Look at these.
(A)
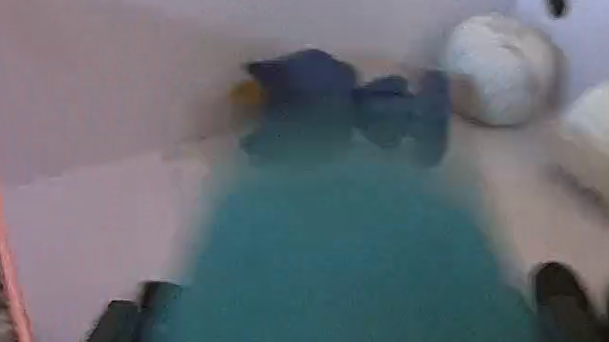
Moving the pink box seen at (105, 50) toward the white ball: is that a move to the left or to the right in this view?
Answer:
right
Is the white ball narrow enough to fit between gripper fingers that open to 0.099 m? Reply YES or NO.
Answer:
YES
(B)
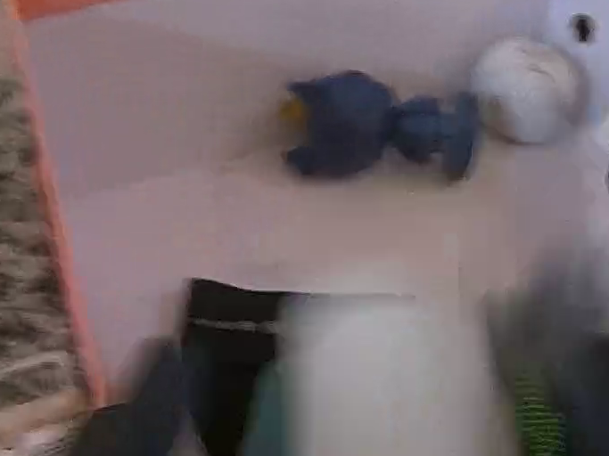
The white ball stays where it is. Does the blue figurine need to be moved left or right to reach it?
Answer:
right
